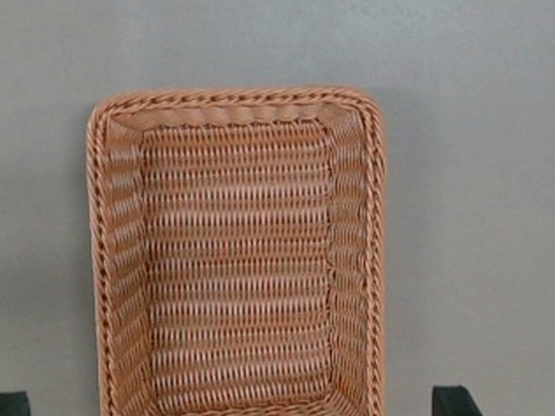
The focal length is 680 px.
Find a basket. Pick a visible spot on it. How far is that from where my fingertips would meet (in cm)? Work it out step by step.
Where the fingertips would meet: at (233, 401), depth ~ 16.4 cm
Basket: at (236, 199), depth ~ 61.4 cm
Forward = object depth - fingertip depth = 61.4 - 16.4 = 45.0 cm
Right of the fingertips ~ -2.7 cm
Down from the fingertips ~ -1.9 cm
Straight-line distance = sqrt(forward**2 + right**2 + down**2) = sqrt(45.0**2 + (-2.7)**2 + (-1.9)**2) = 45.1 cm
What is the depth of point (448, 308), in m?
0.643
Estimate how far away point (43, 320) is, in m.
0.621
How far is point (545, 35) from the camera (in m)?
0.613
